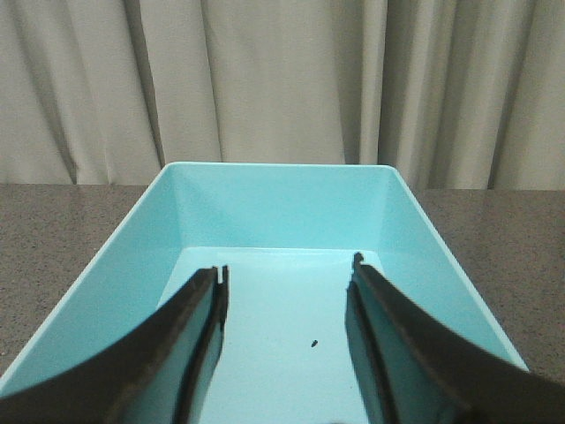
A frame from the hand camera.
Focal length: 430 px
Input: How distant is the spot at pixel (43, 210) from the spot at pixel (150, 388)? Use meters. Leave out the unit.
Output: 0.582
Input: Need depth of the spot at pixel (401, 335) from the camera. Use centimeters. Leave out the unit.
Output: 8.0
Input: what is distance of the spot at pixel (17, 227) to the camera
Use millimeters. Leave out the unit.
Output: 530
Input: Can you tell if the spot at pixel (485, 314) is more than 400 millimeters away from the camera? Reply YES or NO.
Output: NO
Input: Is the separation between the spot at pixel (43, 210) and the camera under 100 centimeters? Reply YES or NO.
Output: YES
